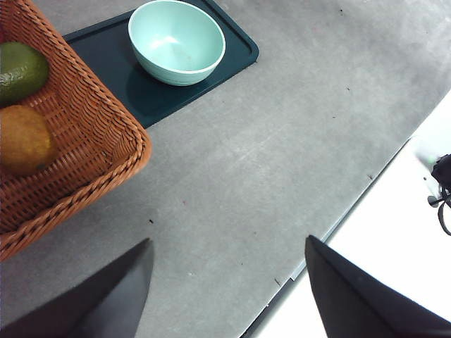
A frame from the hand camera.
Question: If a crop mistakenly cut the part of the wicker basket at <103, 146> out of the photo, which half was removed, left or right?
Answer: Left

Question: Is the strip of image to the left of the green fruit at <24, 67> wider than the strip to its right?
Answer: No

